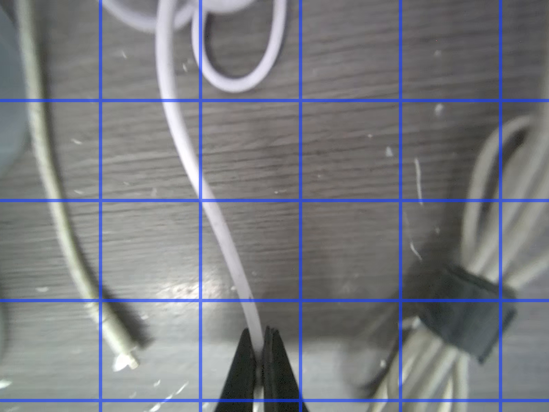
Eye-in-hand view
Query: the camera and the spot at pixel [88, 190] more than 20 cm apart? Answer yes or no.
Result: No.
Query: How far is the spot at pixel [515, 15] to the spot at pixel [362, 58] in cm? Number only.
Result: 4.8
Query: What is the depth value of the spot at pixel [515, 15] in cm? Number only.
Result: 7.8
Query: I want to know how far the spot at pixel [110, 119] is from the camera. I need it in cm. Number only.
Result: 8.8
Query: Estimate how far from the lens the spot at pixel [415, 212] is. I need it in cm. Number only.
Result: 9.1
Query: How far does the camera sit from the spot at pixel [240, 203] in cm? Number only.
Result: 9.3
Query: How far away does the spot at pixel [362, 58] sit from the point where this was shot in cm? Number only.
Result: 8.2
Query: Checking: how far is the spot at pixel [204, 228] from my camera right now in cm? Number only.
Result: 9.6
